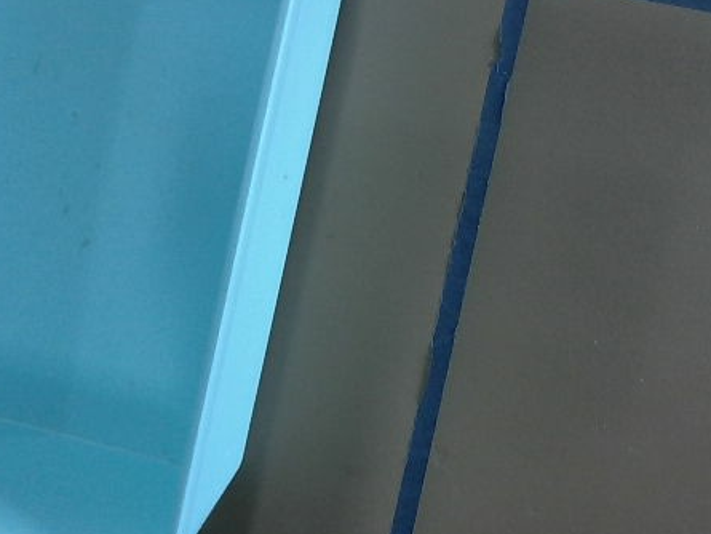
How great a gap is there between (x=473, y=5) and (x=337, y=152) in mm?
92

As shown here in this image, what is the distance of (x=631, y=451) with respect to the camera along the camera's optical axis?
0.333 m

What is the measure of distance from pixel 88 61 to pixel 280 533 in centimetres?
24.3

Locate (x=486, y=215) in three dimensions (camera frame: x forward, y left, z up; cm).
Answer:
(33.7, -6.0, 2.4)

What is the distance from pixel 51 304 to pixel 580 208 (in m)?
0.256

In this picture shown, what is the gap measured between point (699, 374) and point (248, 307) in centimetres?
20.3

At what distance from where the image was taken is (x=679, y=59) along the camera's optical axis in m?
0.319

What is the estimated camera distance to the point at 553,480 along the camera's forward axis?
33.9cm

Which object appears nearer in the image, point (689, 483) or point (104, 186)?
point (689, 483)

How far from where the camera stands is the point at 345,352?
351 millimetres

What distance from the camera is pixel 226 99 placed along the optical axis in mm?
351

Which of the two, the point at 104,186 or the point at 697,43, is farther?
the point at 104,186

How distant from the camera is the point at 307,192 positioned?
349mm

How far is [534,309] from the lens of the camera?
13.23 inches

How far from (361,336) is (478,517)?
3.94 inches

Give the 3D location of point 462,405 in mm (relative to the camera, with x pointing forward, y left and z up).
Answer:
(344, -50, -64)

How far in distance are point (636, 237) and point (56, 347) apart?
0.280 meters

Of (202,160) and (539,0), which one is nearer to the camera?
(539,0)

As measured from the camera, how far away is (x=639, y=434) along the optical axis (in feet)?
1.088

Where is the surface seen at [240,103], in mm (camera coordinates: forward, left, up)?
(350, 54, 77)

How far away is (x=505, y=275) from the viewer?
0.337 metres
